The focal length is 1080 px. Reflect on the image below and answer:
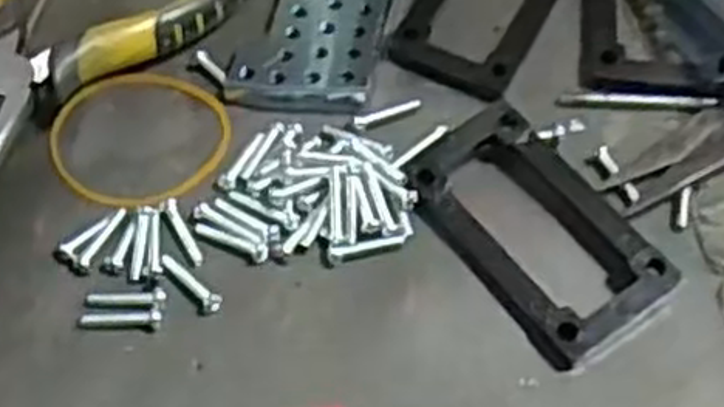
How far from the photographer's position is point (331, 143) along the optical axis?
33.3 cm

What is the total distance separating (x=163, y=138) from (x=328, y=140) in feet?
0.174

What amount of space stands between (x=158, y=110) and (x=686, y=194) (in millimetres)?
163

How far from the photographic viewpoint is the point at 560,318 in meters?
0.305

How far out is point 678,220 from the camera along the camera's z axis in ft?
1.081

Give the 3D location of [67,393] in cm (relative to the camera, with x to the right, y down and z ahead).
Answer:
(-8.2, 5.3, 29.3)

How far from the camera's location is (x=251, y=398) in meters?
0.295

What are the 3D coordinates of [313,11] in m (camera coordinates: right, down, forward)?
(-0.016, -0.064, 0.358)

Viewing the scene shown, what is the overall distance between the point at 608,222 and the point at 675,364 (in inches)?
1.69

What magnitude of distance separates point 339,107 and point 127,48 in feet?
0.231

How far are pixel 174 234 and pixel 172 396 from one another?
1.96 inches

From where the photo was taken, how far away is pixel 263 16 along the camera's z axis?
0.357 metres

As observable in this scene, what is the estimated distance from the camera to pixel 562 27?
14.40 inches

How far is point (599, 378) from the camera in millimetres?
303

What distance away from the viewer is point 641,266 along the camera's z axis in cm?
31.1

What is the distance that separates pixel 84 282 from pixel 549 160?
14.3cm

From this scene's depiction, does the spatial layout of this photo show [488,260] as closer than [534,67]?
Yes

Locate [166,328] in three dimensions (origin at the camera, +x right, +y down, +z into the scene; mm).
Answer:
(-56, 36, 303)

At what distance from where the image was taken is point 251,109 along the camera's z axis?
1.131ft

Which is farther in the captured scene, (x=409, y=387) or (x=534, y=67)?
(x=534, y=67)

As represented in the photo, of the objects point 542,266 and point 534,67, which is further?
point 534,67
